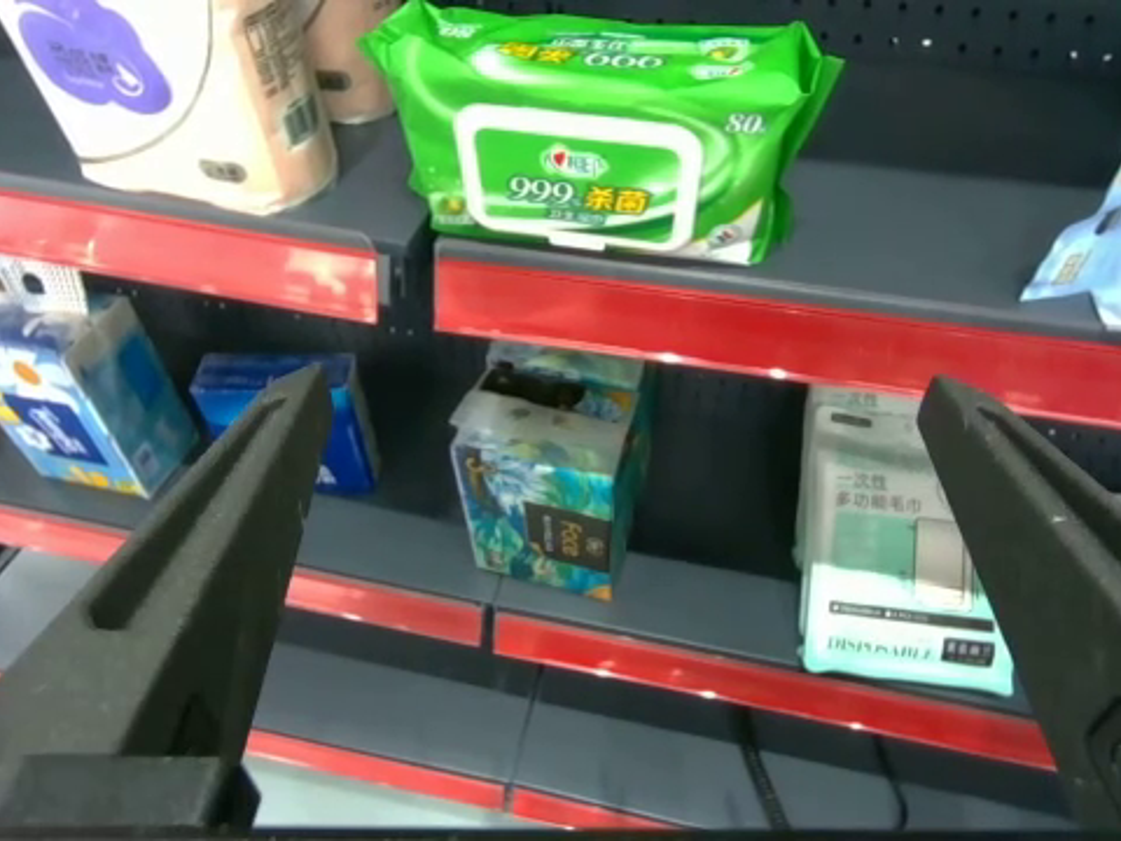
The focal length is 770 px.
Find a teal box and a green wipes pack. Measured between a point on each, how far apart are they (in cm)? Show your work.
Teal box: pixel (64, 372), depth ≈ 64.4 cm
Green wipes pack: pixel (608, 131), depth ≈ 34.5 cm
Difference across the image ≈ 45.7 cm
Depth difference = 64.4 - 34.5 = 29.9 cm
Distance = √(difference across the image² + depth difference²) = √(45.7² + 29.9²) = 54.6 cm
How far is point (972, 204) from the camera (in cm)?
45.0
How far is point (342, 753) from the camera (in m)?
0.938
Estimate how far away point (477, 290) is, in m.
0.412
